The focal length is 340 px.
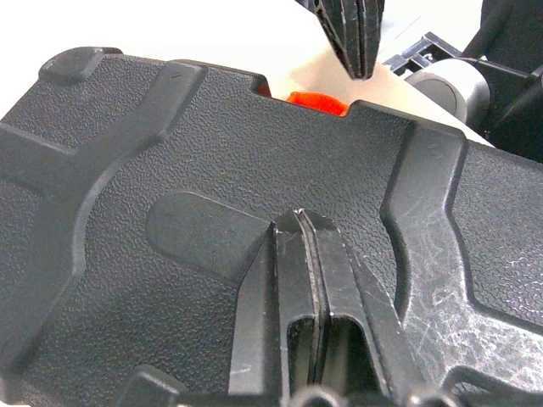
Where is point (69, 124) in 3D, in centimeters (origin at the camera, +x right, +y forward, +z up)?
(-8.4, 13.4, 3.3)

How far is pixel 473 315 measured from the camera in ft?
0.298

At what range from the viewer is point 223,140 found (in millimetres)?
120

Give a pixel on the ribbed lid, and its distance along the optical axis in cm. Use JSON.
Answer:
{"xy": [170, 170], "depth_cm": 11.6}

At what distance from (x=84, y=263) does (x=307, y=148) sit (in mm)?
81

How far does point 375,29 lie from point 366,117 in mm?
66

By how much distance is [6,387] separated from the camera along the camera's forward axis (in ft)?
0.311

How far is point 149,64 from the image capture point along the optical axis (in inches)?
5.62

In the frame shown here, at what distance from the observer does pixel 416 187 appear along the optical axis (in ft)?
0.348

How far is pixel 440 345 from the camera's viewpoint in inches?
3.45

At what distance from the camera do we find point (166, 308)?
0.320 feet

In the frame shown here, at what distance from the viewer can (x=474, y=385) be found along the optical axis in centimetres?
8.5

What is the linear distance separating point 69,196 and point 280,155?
74 millimetres

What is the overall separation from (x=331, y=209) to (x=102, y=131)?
9.3 centimetres

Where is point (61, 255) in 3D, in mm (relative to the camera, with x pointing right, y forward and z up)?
(-68, 105, -16)

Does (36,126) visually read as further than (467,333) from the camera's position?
Yes

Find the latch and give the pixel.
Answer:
(316, 101)

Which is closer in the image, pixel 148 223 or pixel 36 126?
pixel 148 223

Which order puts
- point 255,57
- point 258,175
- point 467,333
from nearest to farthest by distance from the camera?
1. point 467,333
2. point 258,175
3. point 255,57
